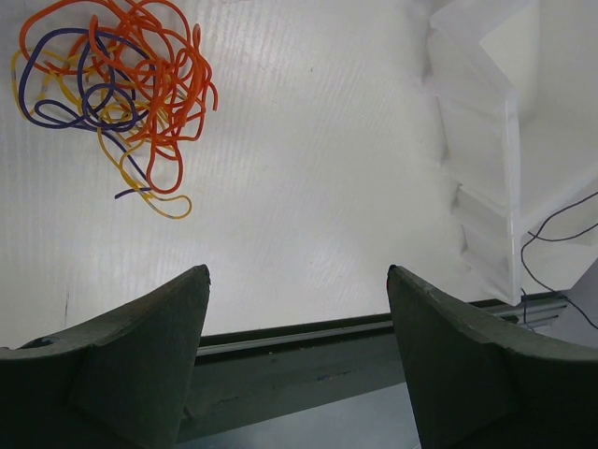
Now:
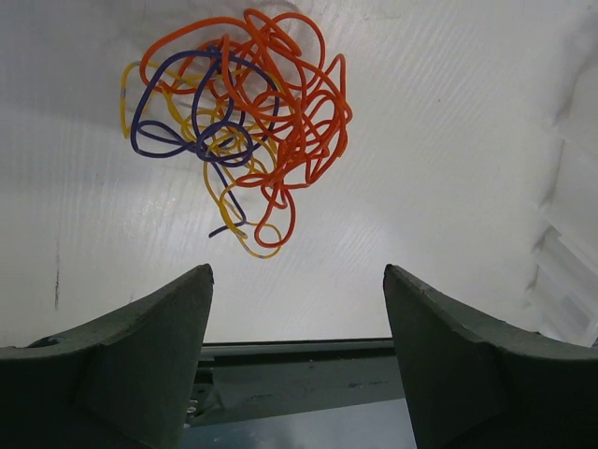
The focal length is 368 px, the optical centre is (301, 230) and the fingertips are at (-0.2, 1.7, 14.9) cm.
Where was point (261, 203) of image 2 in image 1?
[159, 162]
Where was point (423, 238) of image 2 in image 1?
[342, 206]
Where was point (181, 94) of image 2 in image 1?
[70, 75]
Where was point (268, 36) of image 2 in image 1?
[135, 17]
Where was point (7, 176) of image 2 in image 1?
out of view
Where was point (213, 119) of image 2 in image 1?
[102, 93]
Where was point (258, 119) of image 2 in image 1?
[140, 88]
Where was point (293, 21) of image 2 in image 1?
[158, 5]
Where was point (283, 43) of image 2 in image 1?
[150, 22]
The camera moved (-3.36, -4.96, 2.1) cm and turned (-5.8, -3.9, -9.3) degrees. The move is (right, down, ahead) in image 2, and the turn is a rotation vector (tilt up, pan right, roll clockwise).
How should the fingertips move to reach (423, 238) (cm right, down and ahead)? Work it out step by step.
Same point in image 1: (342, 206)
Lens distortion: small
Without the rotation = (342, 206) rotated by (5.8, 3.9, 9.3) degrees = (375, 177)
Parallax in y = 177 - 238 = -61 px
Pixels from centre = 177 - 230 = -53 px
Depth = (focal length * move down - pixels from centre * move ahead) / parallax = (368 * (-4.96) - (-53) * 2.1) / (-61) = (-1825.28 - (-111.3)) / (-61) = -1713.98 / (-61) = 28.1 cm
Right of the camera = (x - centre x) * depth / focal length = (423 - 301) * 28.1 / 368 = 9.3 cm
Down from the camera = (y - centre y) * depth / focal length = (238 - 230) * 28.1 / 368 = 0.6 cm
From the fingertips = (right, down, depth) - fingertips = (9.3, 0.6, 28.1) - (-0.2, 1.7, 14.9) = (9.5, -1.1, 13.2) cm
If I closed now, would that point be between the fingertips? no
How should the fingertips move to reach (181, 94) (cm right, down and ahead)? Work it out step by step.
Same point in image 1: (70, 75)
Lens distortion: small
Without the rotation = (70, 75) rotated by (5.8, 3.9, 9.3) degrees = (123, 1)
Parallax in y = 1 - 94 = -93 px
Pixels from centre = 1 - 230 = -229 px
Depth = (focal length * move down - pixels from centre * move ahead) / parallax = (368 * (-4.96) - (-229) * 2.1) / (-93) = (-1825.28 - (-480.9)) / (-93) = -1344.38 / (-93) = 14.5 cm
Right of the camera = (x - centre x) * depth / focal length = (181 - 301) * 14.5 / 368 = -4.7 cm
Down from the camera = (y - centre y) * depth / focal length = (94 - 230) * 14.5 / 368 = -5.4 cm
From the fingertips = (right, down, depth) - fingertips = (-4.7, -5.4, 14.5) - (-0.2, 1.7, 14.9) = (-4.5, -7.1, -0.4) cm
If I closed now, would that point be between the fingertips? no
